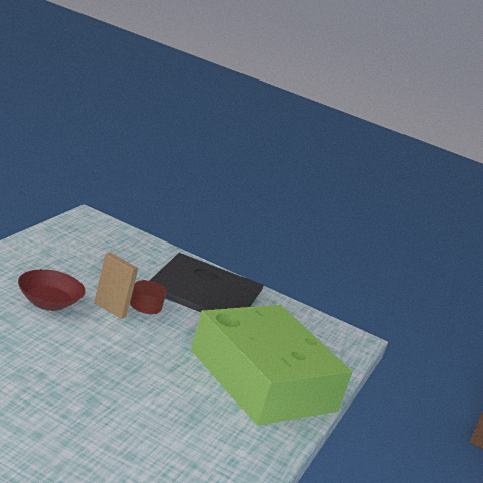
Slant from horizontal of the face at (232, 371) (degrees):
90
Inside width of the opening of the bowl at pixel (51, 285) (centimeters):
8.1
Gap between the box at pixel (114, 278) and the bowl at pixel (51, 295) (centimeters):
1.6
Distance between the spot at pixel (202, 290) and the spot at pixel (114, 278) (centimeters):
16.2
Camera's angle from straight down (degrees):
67
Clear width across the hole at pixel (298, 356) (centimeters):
1.8
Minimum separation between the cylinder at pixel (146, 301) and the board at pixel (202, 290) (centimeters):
1.6
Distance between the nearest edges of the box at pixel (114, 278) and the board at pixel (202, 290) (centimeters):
7.8
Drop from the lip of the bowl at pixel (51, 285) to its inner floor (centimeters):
1.7
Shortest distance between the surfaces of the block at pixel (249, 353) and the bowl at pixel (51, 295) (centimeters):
14.7
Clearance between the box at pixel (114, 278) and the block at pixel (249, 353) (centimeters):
9.6
